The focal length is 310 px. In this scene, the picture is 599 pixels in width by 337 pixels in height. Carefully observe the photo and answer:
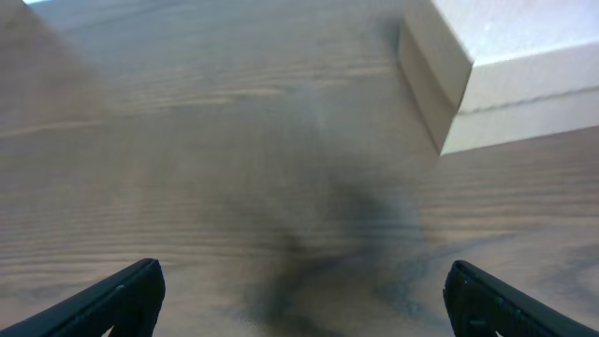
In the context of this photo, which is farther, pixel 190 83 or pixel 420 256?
pixel 190 83

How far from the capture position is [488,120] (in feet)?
0.76

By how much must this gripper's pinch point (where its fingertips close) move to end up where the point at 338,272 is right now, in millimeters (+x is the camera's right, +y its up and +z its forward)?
(28, -43, 130)

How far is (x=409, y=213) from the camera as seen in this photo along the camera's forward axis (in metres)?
0.24

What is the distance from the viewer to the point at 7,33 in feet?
1.73

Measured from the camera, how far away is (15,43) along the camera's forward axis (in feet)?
1.65

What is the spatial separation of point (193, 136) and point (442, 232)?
25.4cm

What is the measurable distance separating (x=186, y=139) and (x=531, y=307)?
31.6 centimetres

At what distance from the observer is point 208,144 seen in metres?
0.31

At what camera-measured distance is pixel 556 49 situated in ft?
0.57

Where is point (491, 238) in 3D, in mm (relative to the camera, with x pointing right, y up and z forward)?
(138, -50, 220)

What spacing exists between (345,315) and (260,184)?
130 millimetres

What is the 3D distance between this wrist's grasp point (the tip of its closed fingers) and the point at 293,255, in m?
0.15

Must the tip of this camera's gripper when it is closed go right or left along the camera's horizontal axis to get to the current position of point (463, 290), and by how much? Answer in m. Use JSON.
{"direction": "right", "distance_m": 0.046}

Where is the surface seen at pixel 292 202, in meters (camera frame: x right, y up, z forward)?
(-0.009, -0.029, 0.262)

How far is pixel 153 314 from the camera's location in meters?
0.09

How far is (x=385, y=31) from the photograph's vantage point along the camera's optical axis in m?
0.36

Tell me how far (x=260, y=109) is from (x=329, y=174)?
0.367 feet

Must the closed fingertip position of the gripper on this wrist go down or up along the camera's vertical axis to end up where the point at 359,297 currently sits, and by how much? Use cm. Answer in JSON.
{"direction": "down", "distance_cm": 5.7}

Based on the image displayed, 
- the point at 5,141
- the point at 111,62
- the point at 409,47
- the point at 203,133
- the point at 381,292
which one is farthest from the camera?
the point at 111,62

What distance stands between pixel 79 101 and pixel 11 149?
0.09 meters

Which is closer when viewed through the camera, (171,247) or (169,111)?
(171,247)

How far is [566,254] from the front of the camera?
206 mm

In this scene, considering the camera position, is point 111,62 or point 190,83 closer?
point 190,83

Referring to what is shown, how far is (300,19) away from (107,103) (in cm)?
27.1

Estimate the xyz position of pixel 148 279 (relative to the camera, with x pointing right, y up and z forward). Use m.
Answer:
(-0.045, -0.032, 0.089)

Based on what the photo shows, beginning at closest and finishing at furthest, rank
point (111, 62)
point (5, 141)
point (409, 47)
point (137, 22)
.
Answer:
point (409, 47)
point (5, 141)
point (111, 62)
point (137, 22)
